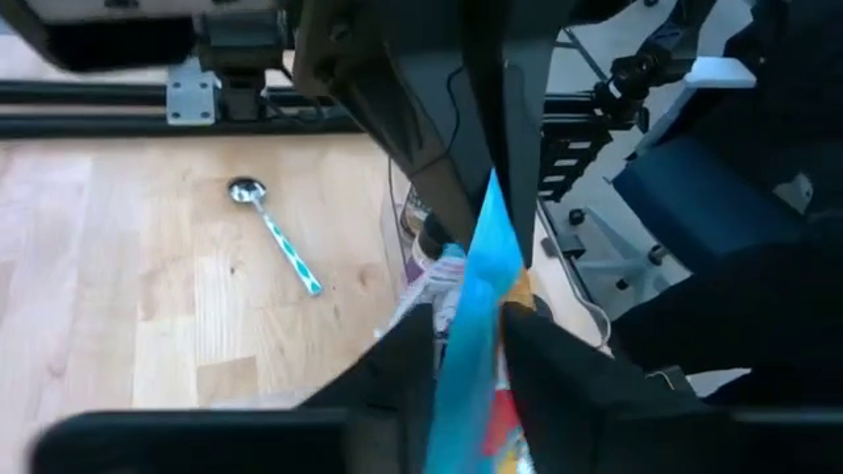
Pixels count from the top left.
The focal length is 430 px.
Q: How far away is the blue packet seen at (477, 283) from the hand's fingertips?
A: 1.0 centimeters
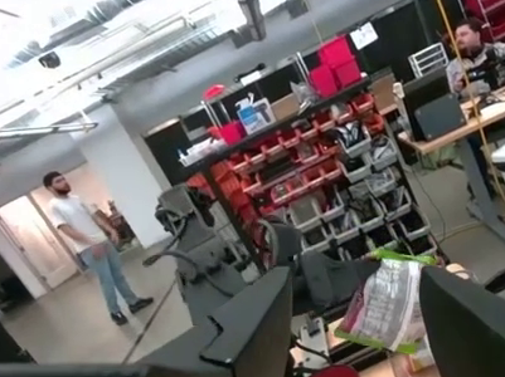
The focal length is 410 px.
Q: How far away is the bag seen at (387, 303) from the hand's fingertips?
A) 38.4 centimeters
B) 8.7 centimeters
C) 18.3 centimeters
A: A)
